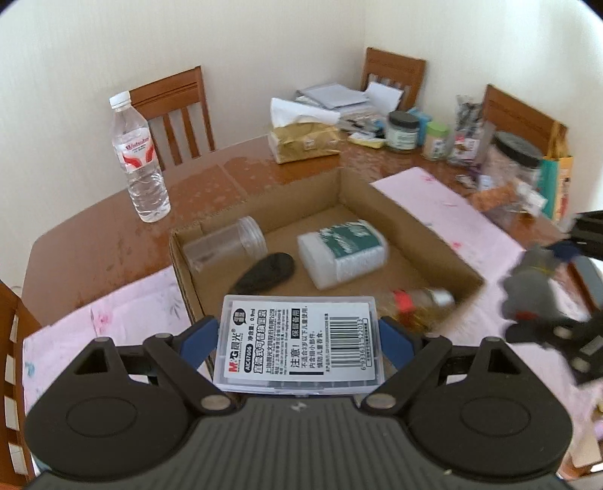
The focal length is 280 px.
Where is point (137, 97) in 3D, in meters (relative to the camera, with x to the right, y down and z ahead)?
(-0.610, -0.592, 0.815)

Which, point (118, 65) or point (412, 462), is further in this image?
point (118, 65)

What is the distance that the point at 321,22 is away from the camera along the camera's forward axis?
1017mm

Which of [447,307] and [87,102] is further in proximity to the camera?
[87,102]

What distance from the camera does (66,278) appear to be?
0.343m

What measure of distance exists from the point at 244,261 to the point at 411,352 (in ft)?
0.816

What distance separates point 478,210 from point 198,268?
17.26 inches

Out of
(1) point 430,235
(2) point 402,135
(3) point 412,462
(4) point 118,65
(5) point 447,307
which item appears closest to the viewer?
(3) point 412,462

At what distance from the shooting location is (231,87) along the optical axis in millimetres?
1050

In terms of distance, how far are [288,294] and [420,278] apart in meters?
0.154

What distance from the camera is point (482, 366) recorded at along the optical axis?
6.7 cm

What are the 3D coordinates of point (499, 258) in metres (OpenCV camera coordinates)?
(0.295, 0.008, 0.336)

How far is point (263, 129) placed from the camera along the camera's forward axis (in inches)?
50.21

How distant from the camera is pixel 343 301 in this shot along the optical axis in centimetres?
14.8

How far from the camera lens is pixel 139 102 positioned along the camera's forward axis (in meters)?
0.830

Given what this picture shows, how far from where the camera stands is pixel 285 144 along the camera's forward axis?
1.616 ft

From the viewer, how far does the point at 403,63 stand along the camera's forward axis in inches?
41.23

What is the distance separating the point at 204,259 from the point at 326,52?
1357 millimetres

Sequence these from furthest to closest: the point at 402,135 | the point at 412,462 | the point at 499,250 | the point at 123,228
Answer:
1. the point at 402,135
2. the point at 123,228
3. the point at 499,250
4. the point at 412,462

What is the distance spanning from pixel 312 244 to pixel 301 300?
14.5 cm

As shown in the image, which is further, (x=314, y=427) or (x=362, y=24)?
(x=362, y=24)

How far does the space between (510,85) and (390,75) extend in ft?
2.045

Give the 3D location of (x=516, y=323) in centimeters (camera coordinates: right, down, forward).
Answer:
(14.0, 4.5, 13.6)
